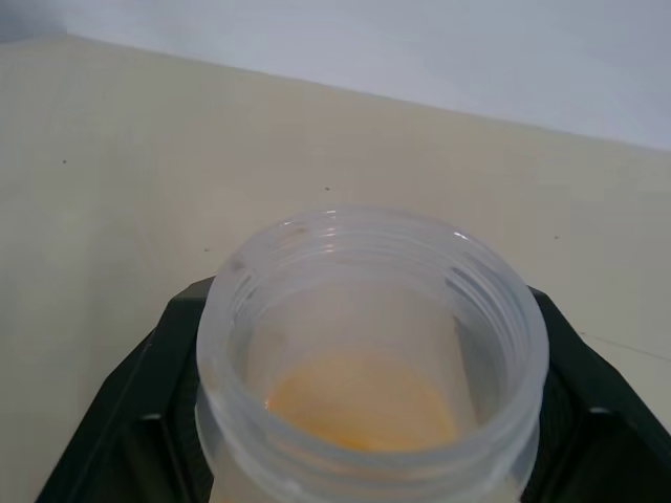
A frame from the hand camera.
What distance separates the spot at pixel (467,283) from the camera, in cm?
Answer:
Roughly 7.5 centimetres from the viewpoint.
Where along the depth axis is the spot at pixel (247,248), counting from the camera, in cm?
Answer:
7.5 centimetres, roughly.
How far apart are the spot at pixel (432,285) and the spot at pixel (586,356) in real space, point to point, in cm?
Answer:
2.8 centimetres or so.
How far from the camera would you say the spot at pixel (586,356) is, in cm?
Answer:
It's 6.6 centimetres away.
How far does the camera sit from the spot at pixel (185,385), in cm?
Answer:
It's roughly 6.0 centimetres from the lens.
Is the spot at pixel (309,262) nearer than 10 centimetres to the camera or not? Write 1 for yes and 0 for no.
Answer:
1
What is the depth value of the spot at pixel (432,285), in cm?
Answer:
Close to 8.0 centimetres.
